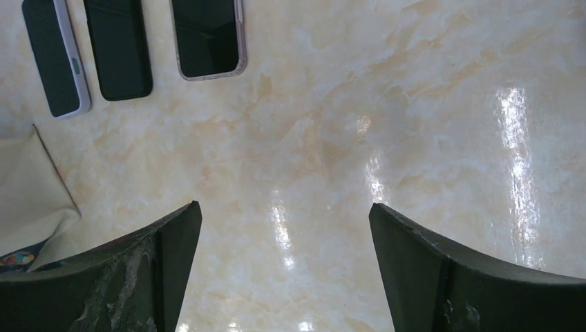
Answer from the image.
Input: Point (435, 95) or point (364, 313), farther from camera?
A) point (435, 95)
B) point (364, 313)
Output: B) point (364, 313)
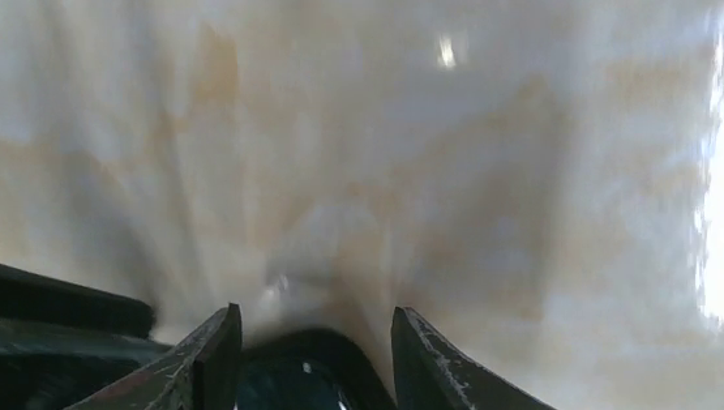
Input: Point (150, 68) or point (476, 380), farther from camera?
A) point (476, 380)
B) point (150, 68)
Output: B) point (150, 68)
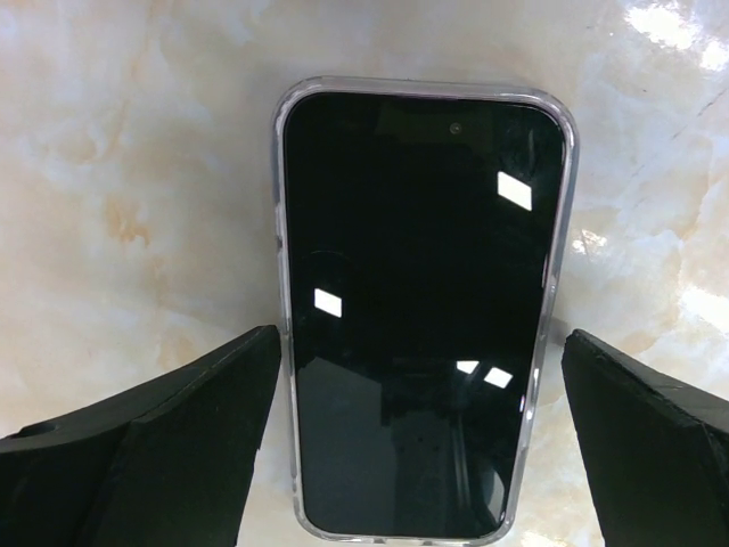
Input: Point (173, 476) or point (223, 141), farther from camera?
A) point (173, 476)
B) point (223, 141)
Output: B) point (223, 141)
